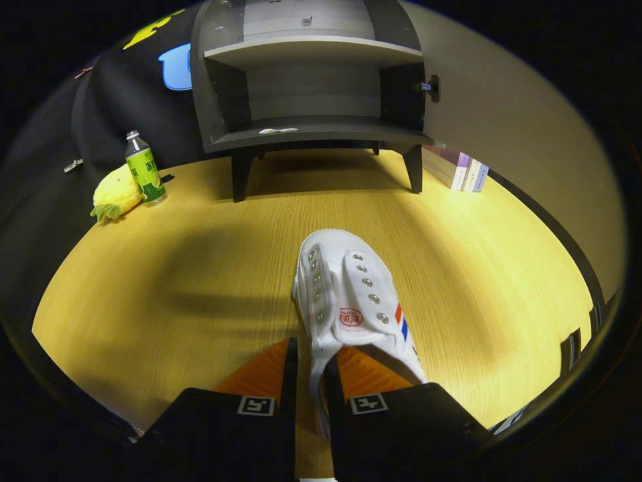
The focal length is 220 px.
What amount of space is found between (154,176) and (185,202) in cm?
11.0

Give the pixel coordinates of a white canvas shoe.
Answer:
(348, 301)

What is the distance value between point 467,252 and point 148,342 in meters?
0.40

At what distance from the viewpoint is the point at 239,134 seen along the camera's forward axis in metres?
0.29

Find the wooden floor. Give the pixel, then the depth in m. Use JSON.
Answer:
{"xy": [177, 281], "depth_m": 0.212}

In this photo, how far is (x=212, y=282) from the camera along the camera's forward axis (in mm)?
213

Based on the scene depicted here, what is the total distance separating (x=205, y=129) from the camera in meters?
0.23

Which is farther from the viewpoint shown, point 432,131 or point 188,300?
point 432,131

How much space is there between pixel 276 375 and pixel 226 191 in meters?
0.38

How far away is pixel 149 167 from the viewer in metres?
0.32

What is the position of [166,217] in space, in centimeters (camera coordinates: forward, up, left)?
(32.0, 5.2, 27.6)

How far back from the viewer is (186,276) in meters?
0.22

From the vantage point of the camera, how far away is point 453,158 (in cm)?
35.4

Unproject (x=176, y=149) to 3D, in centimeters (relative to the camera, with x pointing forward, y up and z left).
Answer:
(54.2, 35.1, 46.5)

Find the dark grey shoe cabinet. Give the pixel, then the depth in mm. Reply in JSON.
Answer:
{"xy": [311, 87], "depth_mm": 411}

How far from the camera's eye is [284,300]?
0.646 ft

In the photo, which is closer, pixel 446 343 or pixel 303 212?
pixel 446 343

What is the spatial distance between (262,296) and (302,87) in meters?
0.54

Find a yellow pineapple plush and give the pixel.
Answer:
(116, 194)

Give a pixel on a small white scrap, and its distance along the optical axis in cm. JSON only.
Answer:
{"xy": [275, 130], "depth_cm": 27.5}

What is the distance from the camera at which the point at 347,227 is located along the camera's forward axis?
0.28 meters

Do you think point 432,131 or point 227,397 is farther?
point 432,131

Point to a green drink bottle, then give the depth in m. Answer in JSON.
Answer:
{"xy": [145, 167], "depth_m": 0.306}
